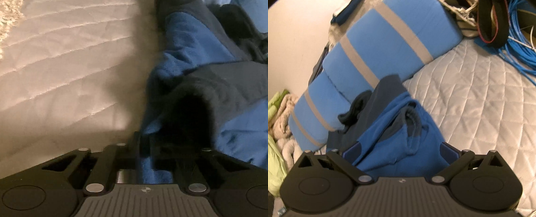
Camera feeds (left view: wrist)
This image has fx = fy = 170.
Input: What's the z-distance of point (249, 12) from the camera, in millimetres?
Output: approximately 308 mm
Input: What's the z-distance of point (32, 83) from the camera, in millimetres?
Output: approximately 154 mm
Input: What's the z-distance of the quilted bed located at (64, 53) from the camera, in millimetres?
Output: approximately 183 mm
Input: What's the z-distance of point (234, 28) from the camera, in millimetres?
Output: approximately 278 mm
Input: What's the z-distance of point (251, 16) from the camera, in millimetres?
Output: approximately 310 mm
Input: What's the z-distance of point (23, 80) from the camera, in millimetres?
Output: approximately 151 mm
